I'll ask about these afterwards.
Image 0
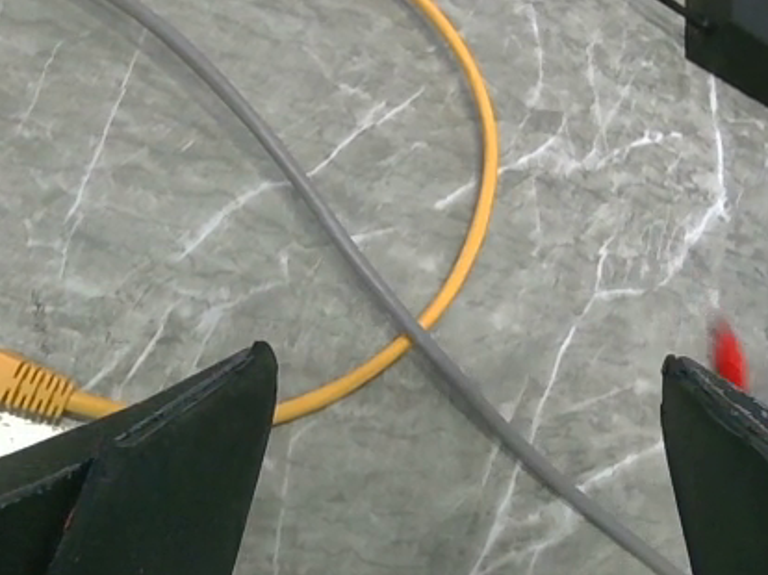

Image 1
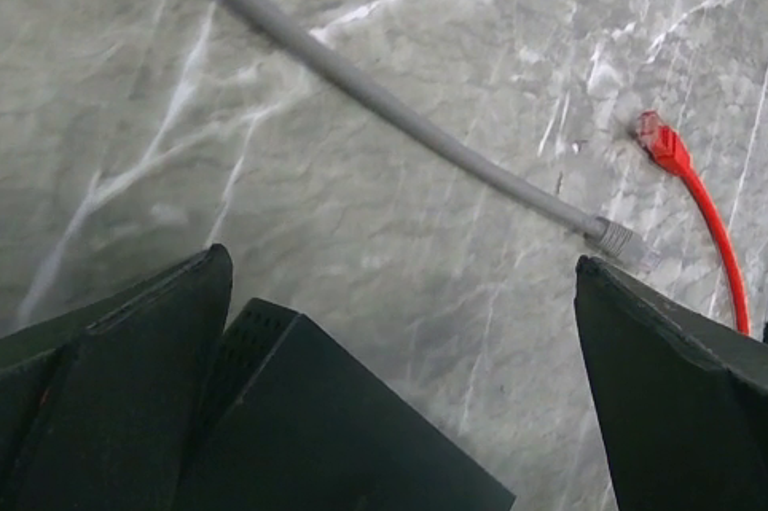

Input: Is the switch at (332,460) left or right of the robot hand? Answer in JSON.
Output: {"result": "left"}
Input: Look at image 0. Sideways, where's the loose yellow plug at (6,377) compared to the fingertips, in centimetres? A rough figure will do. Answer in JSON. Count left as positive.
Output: {"left_cm": 13}
